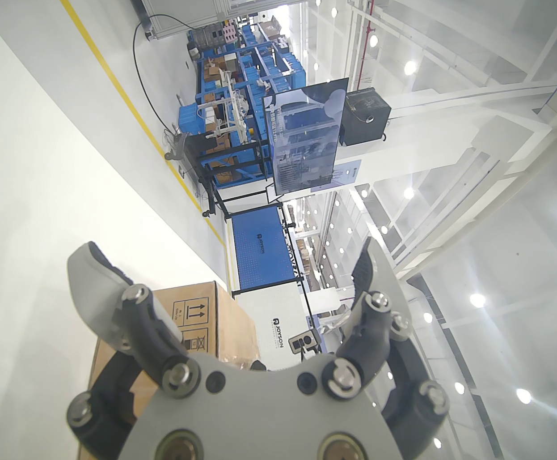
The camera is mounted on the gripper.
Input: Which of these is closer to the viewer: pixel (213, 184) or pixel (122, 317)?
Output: pixel (122, 317)
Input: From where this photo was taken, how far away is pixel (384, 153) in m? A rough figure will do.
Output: 3.4
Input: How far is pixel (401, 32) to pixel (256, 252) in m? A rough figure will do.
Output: 4.7
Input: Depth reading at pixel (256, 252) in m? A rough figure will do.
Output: 3.7
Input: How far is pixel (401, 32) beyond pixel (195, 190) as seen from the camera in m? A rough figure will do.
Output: 1.0
